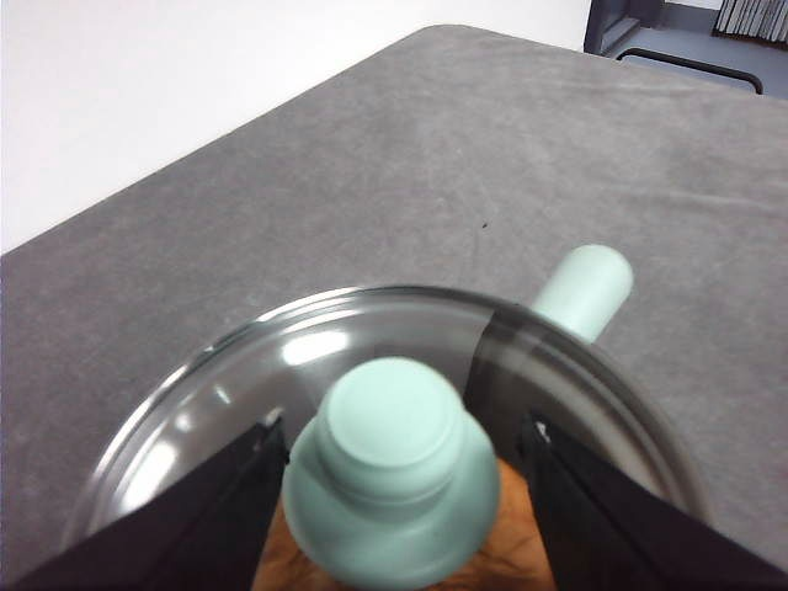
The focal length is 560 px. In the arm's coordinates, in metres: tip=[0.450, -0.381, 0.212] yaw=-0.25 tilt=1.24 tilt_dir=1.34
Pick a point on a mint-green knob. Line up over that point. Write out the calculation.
Mint-green knob: pixel (392, 468)
Where the gripper would land: (407, 430)
Offset right in the picture ≈ -0.002 m
Offset up in the picture ≈ -0.016 m
Picture right, in the arm's axes = (cos(yaw), sin(yaw)) = (cos(-0.25), sin(-0.25)) = (0.969, -0.247)
Picture up, in the arm's axes = (-sin(yaw), cos(yaw)) = (0.247, 0.969)
Move = offset right * picture right + offset up * picture up = -0.002 * (0.969, -0.247) + (-0.016) * (0.247, 0.969) = (-0.006, -0.015) m
Target = tip + move = (0.450, -0.381) + (-0.006, -0.015) = (0.444, -0.396) m
Distance to move = sqrt((-0.006)^2 + (-0.015)^2) = 0.016 m
Lined up before moving (within 0.02 m)? 0.016 < 0.02, so yes
